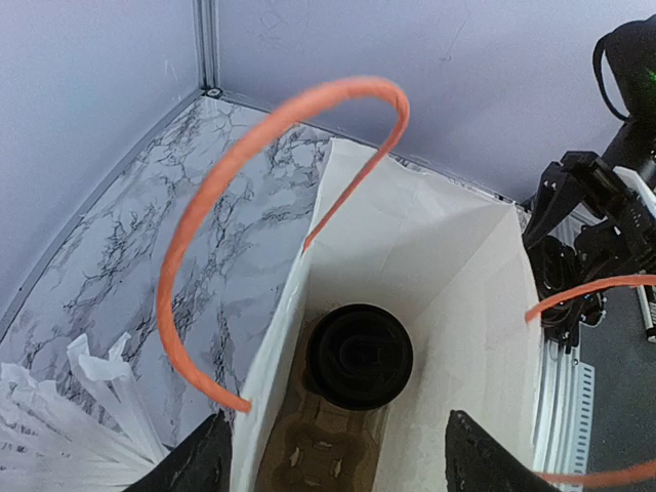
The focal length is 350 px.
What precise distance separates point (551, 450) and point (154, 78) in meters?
0.857

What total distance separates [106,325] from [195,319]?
4.77 inches

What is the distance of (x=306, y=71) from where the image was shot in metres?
0.584

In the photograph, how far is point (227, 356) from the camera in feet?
1.217

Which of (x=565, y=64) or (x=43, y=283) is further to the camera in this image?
(x=565, y=64)

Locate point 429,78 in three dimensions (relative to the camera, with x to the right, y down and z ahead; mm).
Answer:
(160, -292, 515)

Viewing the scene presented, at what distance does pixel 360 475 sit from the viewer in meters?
0.301

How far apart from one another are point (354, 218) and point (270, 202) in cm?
28.4

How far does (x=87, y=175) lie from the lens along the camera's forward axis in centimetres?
44.7

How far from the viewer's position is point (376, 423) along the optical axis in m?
0.327

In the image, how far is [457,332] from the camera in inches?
9.43

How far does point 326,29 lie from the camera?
0.506 meters

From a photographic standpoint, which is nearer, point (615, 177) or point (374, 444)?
point (615, 177)

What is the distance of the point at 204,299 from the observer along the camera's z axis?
40.1 cm

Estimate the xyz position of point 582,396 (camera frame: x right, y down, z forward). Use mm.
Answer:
(375, 216, 400)

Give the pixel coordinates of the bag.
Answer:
(431, 246)

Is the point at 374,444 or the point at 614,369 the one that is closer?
the point at 374,444

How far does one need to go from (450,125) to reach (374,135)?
148 mm
